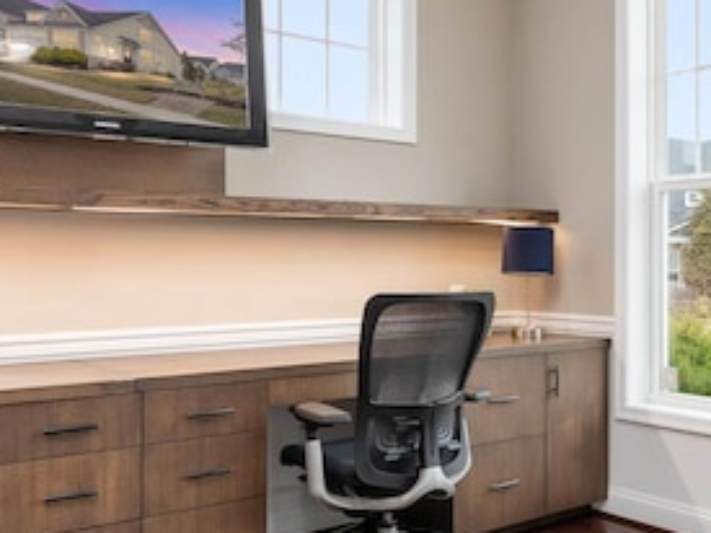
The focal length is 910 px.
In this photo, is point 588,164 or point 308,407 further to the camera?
point 588,164

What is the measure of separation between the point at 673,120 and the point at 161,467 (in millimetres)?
2474

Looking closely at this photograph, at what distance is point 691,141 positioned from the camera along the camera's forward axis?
370cm

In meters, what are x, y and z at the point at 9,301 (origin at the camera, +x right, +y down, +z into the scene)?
(-1.10, 0.12, 3.27)

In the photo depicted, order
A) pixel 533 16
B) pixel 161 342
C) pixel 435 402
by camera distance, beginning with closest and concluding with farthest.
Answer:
1. pixel 435 402
2. pixel 161 342
3. pixel 533 16

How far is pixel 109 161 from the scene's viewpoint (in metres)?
3.41

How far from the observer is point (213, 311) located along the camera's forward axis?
3.66m

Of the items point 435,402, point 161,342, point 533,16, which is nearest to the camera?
point 435,402

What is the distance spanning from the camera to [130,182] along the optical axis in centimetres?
345

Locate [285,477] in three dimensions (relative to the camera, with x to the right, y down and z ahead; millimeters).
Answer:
(-258, 838, 3745)

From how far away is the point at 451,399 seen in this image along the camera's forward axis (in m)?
2.98

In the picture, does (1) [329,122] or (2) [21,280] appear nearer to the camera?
(2) [21,280]

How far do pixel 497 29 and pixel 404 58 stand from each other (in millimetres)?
589

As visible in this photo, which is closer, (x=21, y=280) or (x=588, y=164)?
(x=21, y=280)

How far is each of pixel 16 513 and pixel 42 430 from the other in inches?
8.8

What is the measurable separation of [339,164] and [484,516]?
1573mm

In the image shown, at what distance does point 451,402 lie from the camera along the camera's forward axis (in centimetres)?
299

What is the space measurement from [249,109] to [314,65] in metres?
0.61

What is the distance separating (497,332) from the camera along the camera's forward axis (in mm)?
4235

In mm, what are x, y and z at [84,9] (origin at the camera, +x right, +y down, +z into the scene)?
(-855, -839, 3214)

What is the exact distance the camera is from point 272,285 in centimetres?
379

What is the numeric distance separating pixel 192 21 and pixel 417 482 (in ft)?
5.85

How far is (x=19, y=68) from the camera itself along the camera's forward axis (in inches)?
123
